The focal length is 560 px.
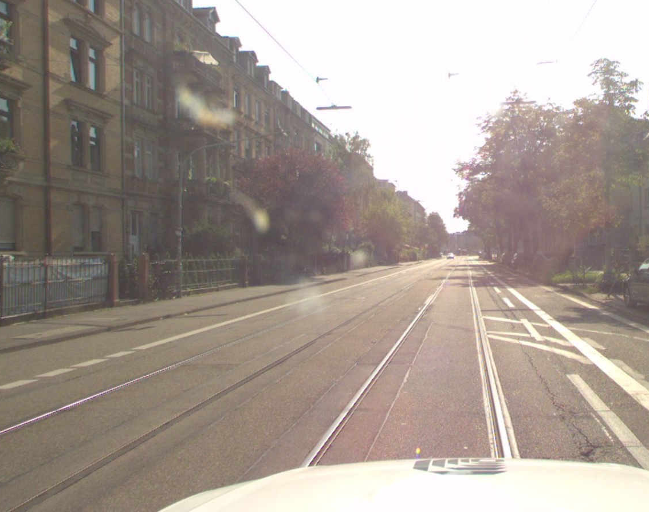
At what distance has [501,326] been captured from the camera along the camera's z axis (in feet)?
36.4

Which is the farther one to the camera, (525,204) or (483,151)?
(483,151)

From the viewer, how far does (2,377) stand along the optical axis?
8.83 metres

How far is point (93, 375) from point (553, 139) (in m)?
36.7

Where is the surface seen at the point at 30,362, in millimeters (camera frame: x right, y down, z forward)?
(-4344, 1623, 9900)

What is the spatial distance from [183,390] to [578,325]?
791cm

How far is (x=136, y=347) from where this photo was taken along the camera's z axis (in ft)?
35.4

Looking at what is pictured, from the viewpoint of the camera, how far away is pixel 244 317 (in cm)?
1546

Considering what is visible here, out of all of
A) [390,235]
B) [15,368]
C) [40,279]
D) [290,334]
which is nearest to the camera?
[15,368]

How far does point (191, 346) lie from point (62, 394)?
3.24 metres

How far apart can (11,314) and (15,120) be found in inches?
451

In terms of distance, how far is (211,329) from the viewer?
42.9ft

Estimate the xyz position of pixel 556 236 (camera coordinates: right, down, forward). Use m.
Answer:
(23.63, -1.93, 52.70)

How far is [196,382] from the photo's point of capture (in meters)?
7.34

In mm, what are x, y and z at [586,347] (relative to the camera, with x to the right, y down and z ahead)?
(4190, 1457, 8194)

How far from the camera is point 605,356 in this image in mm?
7307

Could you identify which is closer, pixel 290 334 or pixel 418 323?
pixel 290 334

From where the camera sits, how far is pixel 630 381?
579cm

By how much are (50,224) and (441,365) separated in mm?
21934

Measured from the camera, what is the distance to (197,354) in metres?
9.81

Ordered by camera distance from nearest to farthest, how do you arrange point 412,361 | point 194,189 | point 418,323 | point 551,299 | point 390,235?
1. point 412,361
2. point 418,323
3. point 551,299
4. point 194,189
5. point 390,235

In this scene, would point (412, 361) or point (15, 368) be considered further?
point (15, 368)

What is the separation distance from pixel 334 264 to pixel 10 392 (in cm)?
3932
